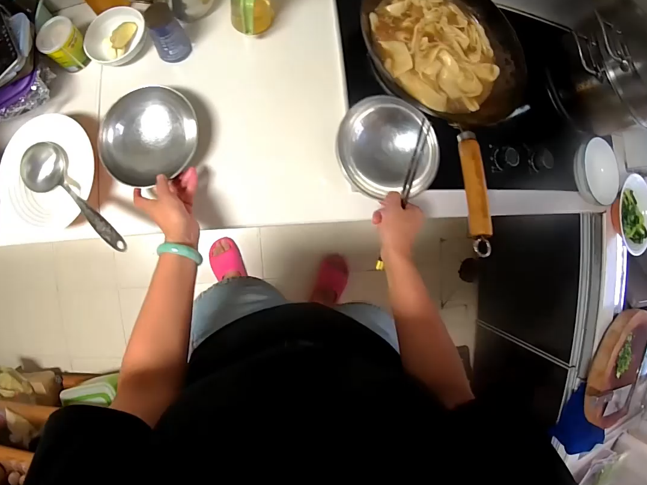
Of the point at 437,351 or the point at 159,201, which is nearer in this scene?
the point at 437,351

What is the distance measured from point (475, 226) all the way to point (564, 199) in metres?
0.693

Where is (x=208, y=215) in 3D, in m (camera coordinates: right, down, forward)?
(-0.195, -0.047, 0.606)

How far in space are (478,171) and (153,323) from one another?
47.5cm

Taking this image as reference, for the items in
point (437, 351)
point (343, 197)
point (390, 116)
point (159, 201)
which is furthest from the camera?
point (343, 197)

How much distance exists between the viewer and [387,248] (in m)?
0.519

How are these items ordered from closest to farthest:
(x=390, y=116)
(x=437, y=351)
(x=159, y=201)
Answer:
(x=437, y=351)
(x=159, y=201)
(x=390, y=116)

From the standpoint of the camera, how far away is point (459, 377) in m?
0.409

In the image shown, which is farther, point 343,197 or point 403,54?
point 343,197

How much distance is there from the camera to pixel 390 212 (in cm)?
53.7

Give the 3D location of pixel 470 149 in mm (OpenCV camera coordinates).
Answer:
(217, -134, 495)

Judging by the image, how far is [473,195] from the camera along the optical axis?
1.583 feet

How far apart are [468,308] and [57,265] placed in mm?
1801

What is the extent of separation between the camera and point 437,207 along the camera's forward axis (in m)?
0.682

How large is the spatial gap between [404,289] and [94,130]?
0.535m

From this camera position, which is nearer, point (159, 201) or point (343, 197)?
point (159, 201)

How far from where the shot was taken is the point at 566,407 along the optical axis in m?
0.902

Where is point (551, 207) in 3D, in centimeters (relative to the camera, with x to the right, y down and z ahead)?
(69.8, -10.7, 96.2)

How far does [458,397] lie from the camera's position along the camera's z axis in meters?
0.390

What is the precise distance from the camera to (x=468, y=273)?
159.6cm

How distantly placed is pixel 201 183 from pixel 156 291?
24.2cm

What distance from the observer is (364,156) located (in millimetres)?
593

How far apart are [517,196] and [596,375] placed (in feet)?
1.977
